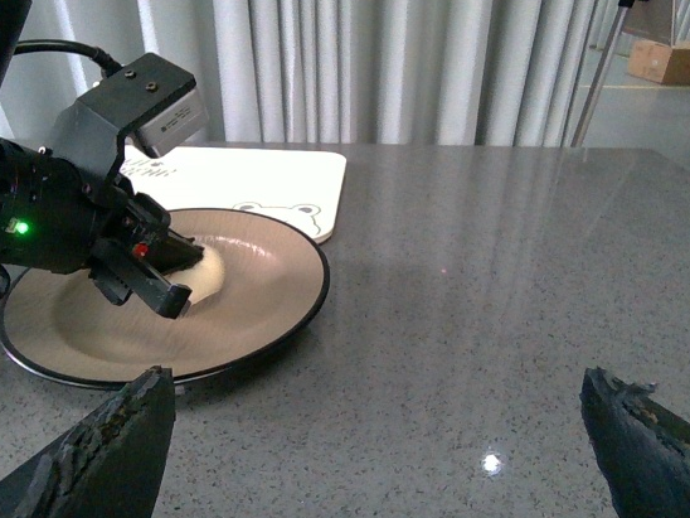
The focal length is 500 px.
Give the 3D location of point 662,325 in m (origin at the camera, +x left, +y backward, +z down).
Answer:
(-0.245, -0.392, 0.052)

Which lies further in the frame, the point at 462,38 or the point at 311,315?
the point at 462,38

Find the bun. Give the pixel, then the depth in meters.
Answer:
(210, 271), 0.346 meters

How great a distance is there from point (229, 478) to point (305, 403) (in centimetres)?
6.6

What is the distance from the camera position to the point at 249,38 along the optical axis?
0.71m

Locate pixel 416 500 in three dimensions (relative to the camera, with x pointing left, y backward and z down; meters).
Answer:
(-0.036, -0.254, 0.124)

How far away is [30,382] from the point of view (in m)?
0.32

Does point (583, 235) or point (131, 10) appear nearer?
point (583, 235)

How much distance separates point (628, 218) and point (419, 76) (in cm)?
36.6

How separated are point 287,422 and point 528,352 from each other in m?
0.18

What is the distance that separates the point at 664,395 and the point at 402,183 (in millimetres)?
390

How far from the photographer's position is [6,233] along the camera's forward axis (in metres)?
0.23

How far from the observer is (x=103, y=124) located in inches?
9.97

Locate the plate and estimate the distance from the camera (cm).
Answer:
(251, 303), 37.3 cm

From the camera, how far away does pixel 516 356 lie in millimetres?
356

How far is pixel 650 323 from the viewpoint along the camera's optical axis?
39.3 centimetres

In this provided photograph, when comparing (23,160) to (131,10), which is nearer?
(23,160)

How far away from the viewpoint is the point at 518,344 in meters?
0.37

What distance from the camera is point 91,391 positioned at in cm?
31.3
